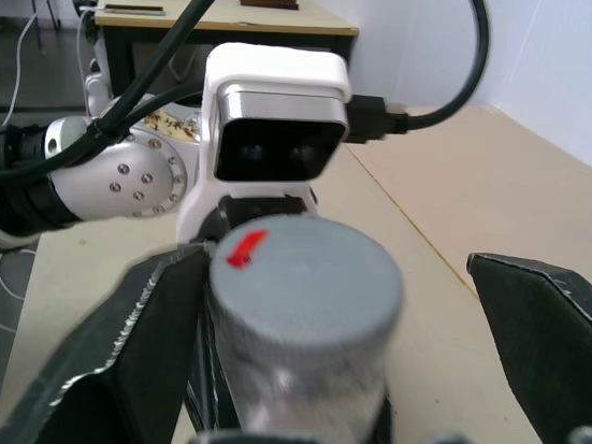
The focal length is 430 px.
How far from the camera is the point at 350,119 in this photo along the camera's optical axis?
16.0 centimetres

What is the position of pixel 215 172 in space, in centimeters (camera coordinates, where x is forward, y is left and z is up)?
(15.5, 2.9, 1.8)

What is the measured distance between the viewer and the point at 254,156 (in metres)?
0.146

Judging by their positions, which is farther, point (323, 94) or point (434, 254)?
point (434, 254)

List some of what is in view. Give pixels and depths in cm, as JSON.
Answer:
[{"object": "lid", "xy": [305, 275], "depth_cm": 9.6}]

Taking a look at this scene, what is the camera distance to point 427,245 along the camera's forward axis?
0.459 m

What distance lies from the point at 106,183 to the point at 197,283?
16.1 cm

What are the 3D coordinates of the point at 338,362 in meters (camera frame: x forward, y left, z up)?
(0.084, -0.009, -0.028)

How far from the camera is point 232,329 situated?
0.087 m

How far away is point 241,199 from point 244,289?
0.080 metres

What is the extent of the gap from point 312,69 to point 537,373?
0.105 meters

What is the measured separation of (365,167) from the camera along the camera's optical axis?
0.578m

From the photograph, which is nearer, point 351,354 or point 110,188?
point 351,354

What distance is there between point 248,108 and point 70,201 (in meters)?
0.152

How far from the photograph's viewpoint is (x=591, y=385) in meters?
0.063

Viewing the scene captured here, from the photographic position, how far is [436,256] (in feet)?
1.463

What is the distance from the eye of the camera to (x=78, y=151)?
18.2 cm
